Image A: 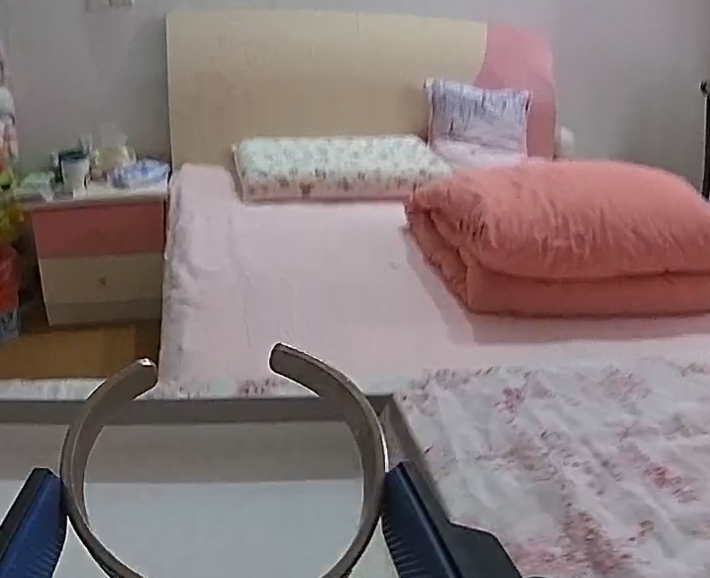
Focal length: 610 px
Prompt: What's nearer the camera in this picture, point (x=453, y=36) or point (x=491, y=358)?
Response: point (x=491, y=358)

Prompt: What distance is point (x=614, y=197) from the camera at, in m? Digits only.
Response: 1.20

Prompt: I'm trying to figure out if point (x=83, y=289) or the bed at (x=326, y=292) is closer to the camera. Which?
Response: bed at (x=326, y=292)

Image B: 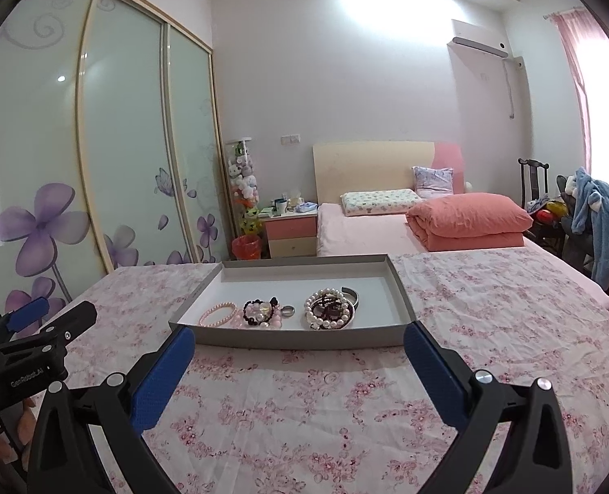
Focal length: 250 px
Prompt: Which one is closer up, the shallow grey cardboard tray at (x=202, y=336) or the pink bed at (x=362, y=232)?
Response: shallow grey cardboard tray

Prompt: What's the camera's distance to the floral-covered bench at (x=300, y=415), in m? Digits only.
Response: 0.20

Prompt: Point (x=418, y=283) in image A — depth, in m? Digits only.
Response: 1.31

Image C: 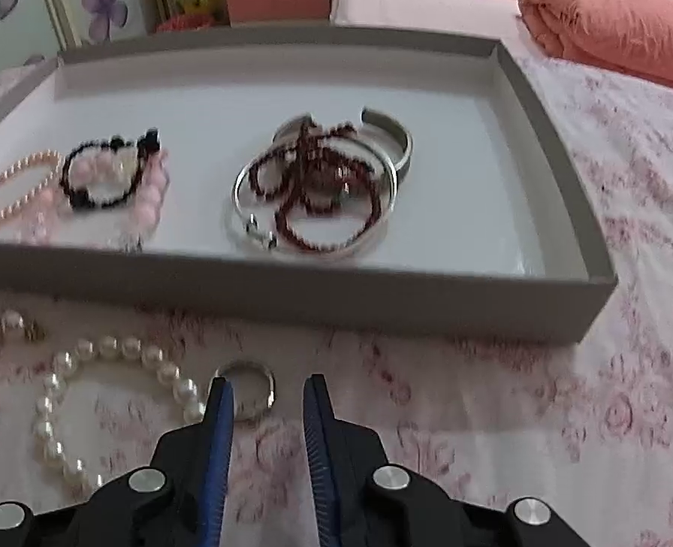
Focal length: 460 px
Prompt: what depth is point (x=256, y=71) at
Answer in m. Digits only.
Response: 0.28

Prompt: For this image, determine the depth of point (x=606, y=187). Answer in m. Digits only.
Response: 0.21

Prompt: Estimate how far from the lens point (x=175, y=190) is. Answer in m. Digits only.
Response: 0.21

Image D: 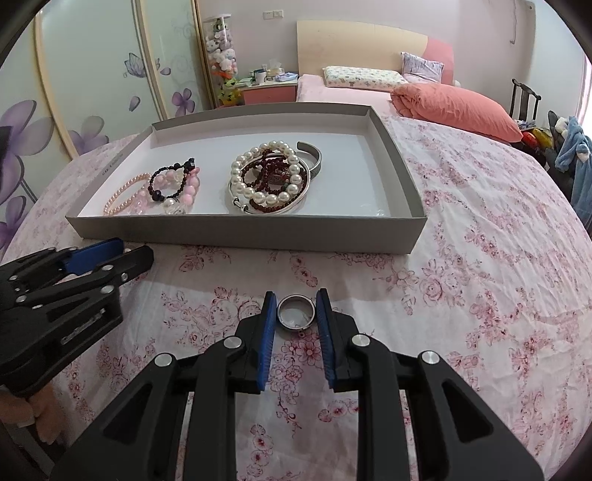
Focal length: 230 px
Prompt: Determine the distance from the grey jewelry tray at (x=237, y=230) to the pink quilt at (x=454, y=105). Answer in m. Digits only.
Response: 1.18

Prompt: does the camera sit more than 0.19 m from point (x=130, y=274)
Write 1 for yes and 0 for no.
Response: 0

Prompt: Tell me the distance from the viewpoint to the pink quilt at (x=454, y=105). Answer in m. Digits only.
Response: 0.76

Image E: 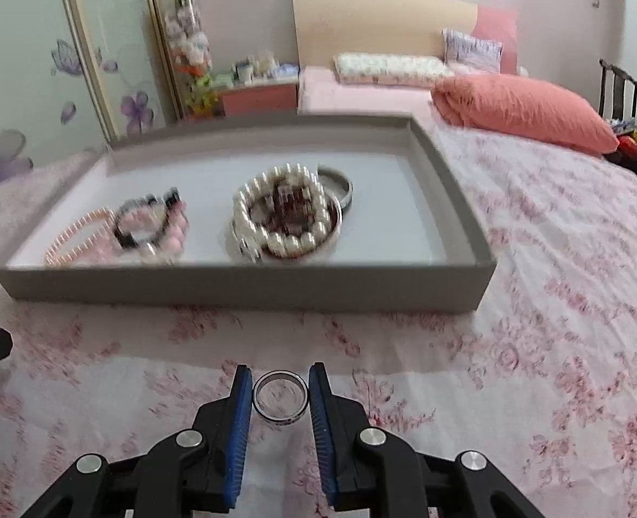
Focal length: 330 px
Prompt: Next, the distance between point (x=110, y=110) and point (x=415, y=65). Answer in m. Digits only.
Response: 1.62

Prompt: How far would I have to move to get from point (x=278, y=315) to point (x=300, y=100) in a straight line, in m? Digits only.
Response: 1.57

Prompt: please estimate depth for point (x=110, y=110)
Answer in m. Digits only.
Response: 1.28

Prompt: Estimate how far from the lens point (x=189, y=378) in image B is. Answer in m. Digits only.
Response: 0.25

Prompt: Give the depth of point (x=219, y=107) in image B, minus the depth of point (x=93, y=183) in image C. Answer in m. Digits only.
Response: 1.91

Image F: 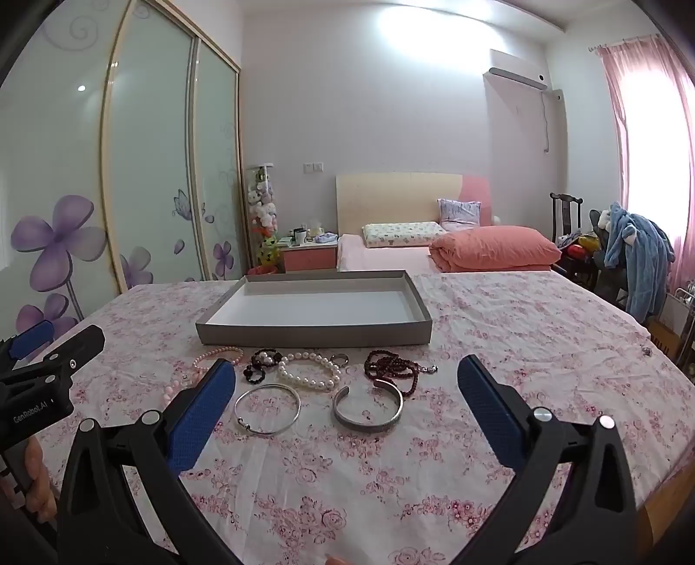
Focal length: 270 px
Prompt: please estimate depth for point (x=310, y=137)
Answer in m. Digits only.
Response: 2.16

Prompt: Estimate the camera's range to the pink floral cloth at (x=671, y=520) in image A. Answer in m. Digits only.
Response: 0.27

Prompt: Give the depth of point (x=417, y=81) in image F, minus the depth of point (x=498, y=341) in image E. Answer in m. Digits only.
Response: 1.81

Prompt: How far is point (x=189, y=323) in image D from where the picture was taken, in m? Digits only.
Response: 0.12

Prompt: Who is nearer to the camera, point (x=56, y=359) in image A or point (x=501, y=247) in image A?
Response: point (x=501, y=247) in image A

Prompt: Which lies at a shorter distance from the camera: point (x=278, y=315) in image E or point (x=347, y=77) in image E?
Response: point (x=278, y=315) in image E

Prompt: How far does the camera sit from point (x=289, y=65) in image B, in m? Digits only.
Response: 1.95

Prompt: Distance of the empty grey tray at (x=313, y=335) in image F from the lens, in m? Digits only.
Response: 0.33

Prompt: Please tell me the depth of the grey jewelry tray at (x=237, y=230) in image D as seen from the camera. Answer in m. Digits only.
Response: 0.14

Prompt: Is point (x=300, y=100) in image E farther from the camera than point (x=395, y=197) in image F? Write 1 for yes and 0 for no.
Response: 0

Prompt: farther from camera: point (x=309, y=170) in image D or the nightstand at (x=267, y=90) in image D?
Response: nightstand at (x=267, y=90) in image D

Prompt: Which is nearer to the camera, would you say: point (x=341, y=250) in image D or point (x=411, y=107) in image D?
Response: point (x=341, y=250) in image D

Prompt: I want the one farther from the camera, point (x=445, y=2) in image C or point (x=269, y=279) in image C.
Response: point (x=445, y=2) in image C

